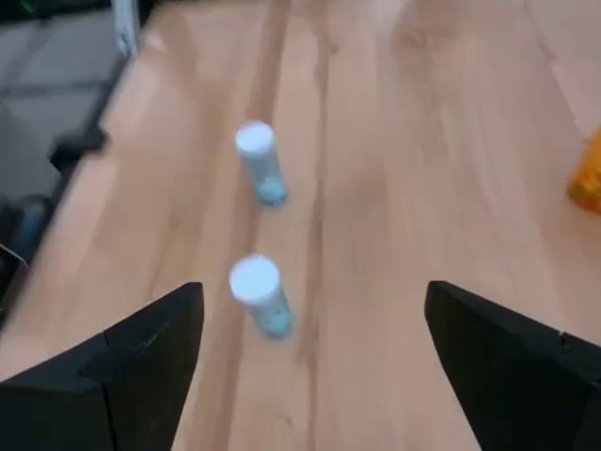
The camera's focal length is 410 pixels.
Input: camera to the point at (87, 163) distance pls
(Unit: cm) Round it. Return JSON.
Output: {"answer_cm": 37}
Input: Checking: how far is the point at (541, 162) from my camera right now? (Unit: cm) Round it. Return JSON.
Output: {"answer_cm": 30}
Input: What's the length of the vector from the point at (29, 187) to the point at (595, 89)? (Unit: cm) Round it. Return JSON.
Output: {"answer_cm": 192}
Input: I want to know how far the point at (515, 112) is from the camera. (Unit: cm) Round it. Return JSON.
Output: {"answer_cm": 33}
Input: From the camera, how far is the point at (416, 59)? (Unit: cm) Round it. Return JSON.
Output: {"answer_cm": 38}
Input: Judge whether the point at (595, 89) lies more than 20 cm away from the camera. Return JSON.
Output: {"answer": true}
